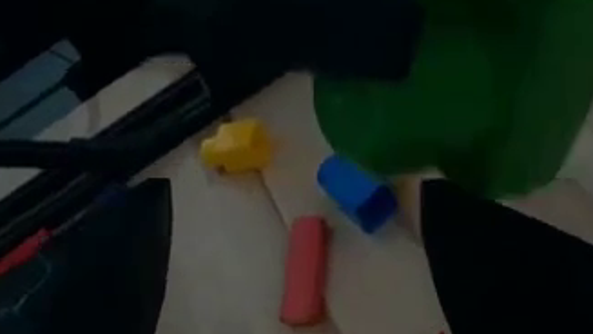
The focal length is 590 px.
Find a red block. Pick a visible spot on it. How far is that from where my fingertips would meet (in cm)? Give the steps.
Where the fingertips would meet: pixel (302, 201), depth ≈ 10.9 cm
Red block: pixel (303, 296), depth ≈ 38.4 cm
Ahead = object depth - fingertip depth = 38.4 - 10.9 = 27.5 cm
Right of the fingertips ≈ 2.7 cm
Down from the fingertips ≈ 10.9 cm
Total distance = √(ahead² + right² + down²) = √(27.5² + 2.7² + 10.9²) = 29.7 cm
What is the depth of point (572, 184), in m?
0.356
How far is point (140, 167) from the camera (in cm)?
58.1
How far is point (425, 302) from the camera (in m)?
0.352
